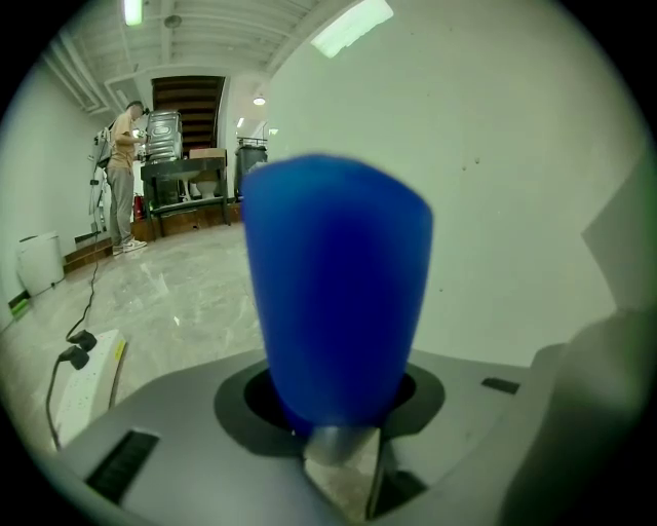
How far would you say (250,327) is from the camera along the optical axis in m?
0.238

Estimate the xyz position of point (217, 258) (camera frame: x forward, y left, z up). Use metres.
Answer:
(0.568, 0.461, 0.020)

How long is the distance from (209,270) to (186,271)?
0.105 meters

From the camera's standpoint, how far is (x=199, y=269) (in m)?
0.457

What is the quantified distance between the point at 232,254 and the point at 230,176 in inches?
91.31

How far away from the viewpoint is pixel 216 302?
0.961 feet

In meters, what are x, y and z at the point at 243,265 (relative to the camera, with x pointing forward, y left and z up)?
(0.489, 0.285, -0.008)

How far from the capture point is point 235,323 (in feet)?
0.796

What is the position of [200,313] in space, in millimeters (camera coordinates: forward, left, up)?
(252, 255, -102)

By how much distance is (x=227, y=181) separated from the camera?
207.0 centimetres

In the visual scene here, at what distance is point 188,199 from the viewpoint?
5.003 ft

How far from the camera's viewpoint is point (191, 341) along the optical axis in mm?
187

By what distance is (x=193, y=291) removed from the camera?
0.327m

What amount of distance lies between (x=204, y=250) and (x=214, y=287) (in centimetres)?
51.3

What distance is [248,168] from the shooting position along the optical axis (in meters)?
2.276

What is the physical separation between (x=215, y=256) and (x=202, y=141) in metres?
3.902

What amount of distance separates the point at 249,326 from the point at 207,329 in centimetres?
7.8
